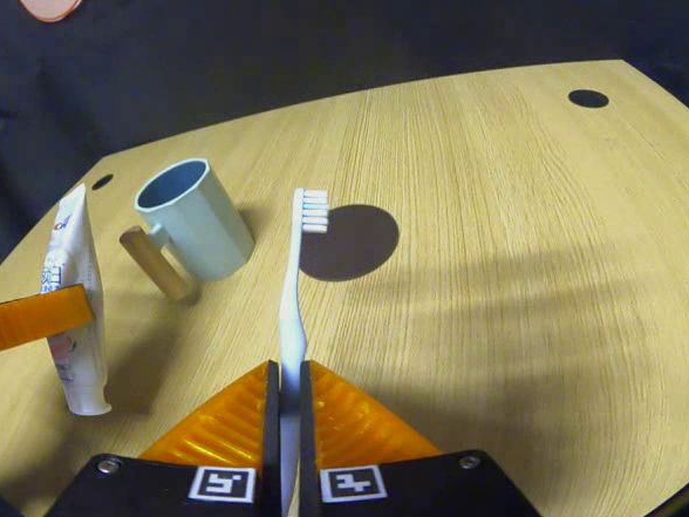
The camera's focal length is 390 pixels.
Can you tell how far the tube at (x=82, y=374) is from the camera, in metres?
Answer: 0.182 metres
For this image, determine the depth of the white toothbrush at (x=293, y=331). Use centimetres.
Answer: 15.1 centimetres
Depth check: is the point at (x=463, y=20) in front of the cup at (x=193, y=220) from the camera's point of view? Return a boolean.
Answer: false
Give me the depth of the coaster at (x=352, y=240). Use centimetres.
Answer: 29.7 centimetres
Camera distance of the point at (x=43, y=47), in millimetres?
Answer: 431 millimetres
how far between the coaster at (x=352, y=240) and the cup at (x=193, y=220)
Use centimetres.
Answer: 12.4 centimetres
